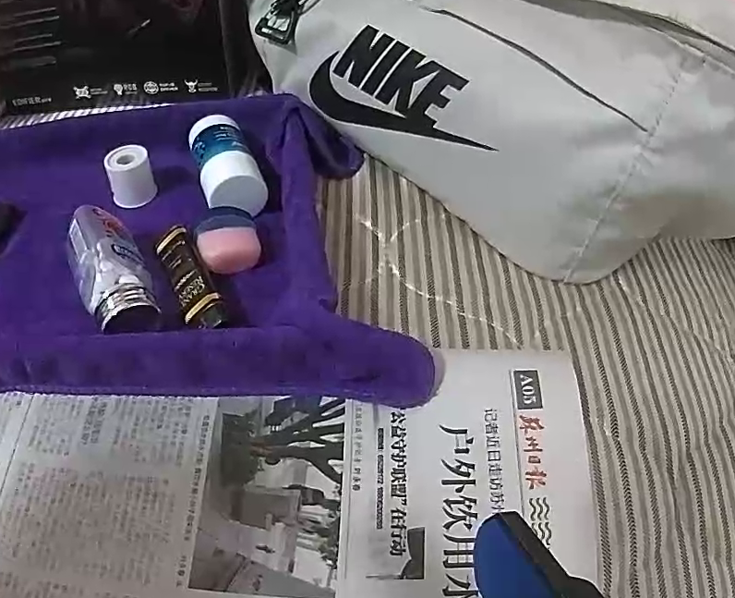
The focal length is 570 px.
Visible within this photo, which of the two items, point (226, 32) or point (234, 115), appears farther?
point (226, 32)

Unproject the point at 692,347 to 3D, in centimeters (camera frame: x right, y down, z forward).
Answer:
(20.6, 2.4, 31.4)

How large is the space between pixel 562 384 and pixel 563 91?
5.60 inches

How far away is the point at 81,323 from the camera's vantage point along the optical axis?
277 millimetres

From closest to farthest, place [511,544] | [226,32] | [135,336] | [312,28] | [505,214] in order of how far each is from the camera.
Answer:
[511,544] → [135,336] → [505,214] → [312,28] → [226,32]

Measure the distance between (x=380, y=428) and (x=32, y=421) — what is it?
0.563ft

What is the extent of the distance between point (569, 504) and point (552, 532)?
0.016m

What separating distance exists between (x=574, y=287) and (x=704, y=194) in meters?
0.107

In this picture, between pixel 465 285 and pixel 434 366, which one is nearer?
pixel 434 366

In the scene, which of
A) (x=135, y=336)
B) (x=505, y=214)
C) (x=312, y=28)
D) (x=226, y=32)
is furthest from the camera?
(x=226, y=32)

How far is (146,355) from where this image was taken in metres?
0.237

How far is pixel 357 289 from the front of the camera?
317mm

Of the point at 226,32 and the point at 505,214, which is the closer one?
the point at 505,214

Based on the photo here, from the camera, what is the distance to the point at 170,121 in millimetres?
367

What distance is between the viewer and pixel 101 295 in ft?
0.831

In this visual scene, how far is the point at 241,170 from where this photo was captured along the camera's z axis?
0.316 m

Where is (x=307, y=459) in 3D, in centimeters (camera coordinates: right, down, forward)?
(-2.5, 7.1, 24.4)

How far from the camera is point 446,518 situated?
230 millimetres

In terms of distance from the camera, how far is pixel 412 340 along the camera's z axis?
0.856ft

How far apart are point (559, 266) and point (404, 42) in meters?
0.156

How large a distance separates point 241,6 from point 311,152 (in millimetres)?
152

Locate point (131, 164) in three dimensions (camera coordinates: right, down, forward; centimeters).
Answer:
(-14.3, -8.7, 32.6)

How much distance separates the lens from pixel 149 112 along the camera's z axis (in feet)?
1.191
